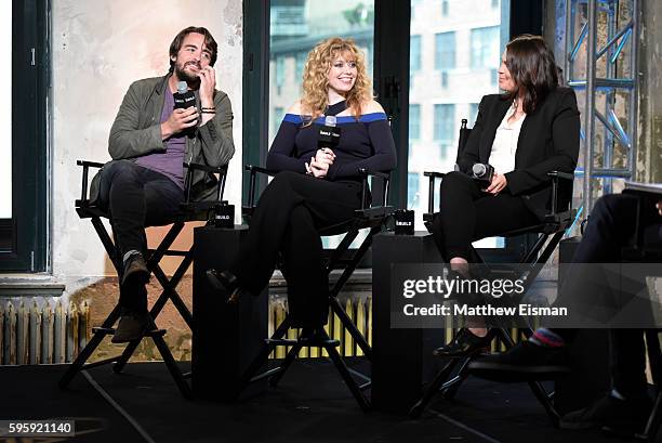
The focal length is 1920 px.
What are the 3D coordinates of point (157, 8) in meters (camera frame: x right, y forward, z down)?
(-0.86, 9.53, -1.06)

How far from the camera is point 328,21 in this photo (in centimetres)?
1008

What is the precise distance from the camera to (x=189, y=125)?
8.14m

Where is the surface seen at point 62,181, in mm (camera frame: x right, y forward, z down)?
(-1318, 9433, -196)

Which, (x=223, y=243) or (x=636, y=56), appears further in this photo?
(x=636, y=56)

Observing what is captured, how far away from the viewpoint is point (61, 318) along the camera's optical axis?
30.8 feet

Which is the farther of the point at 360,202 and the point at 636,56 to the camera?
the point at 636,56

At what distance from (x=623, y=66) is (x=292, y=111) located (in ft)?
8.55

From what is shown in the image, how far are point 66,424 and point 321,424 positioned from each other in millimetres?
920

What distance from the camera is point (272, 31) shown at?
9971 mm

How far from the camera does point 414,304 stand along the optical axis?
7224mm

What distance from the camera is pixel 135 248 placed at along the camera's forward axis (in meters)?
7.49

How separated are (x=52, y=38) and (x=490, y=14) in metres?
2.62

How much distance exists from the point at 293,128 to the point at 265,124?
161 cm

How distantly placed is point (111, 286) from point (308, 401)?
2.14m

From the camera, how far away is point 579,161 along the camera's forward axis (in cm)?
1047

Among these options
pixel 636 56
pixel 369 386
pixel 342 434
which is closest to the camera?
pixel 342 434

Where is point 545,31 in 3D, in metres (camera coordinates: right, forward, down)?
(1.20, 10.76, -1.06)

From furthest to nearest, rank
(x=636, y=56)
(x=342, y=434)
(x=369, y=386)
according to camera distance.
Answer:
(x=636, y=56)
(x=369, y=386)
(x=342, y=434)

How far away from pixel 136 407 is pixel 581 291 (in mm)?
2009

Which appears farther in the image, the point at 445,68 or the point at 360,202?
the point at 445,68

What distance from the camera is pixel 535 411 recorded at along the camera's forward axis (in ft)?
24.5

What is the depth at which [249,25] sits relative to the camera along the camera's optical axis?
32.2ft
